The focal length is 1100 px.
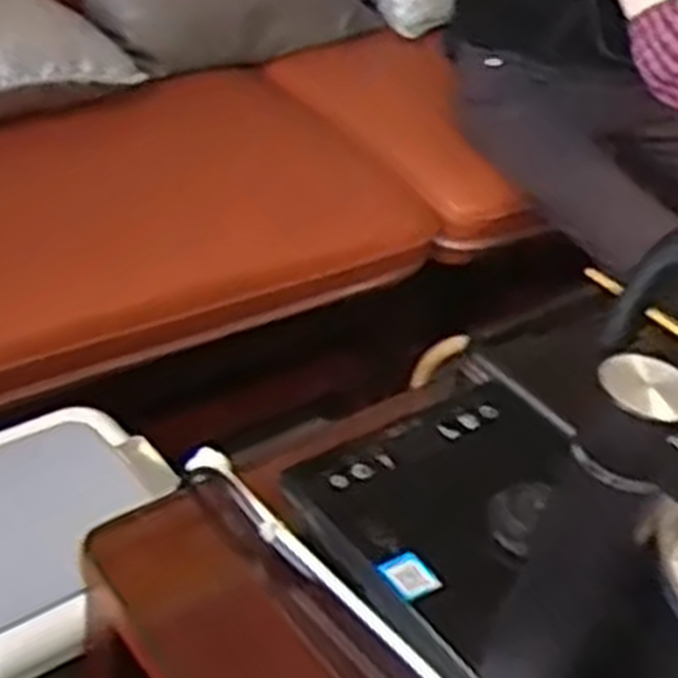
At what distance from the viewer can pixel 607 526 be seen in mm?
570

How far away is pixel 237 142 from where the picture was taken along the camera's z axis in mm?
1375

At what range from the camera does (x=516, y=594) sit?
613 mm

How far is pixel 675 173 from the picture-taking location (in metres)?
1.44

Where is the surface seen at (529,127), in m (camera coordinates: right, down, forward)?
(0.242, -0.271, 1.414)

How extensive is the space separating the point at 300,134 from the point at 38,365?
1.775 ft

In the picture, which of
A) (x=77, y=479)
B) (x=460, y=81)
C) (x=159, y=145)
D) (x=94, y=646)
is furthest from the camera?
(x=460, y=81)

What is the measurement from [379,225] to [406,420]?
0.58m

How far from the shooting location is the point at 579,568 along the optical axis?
589 millimetres

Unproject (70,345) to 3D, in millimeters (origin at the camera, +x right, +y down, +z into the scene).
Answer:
(-264, 6, 1071)

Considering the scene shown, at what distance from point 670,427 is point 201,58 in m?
1.08

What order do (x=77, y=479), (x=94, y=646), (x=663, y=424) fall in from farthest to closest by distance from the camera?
1. (x=77, y=479)
2. (x=94, y=646)
3. (x=663, y=424)

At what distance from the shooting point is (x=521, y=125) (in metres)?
1.42

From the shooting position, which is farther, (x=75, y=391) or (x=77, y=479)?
(x=75, y=391)

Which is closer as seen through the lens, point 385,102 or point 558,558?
point 558,558

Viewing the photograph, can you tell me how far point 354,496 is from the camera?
753 mm

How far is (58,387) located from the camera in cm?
109.0

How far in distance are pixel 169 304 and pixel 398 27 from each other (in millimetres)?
714

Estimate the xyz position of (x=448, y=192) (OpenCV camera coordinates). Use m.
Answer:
(0.138, -0.187, 1.404)

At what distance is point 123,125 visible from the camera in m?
1.31

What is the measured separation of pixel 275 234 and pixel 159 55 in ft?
1.02

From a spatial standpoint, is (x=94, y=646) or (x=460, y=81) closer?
(x=94, y=646)

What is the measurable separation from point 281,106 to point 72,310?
53.7 centimetres
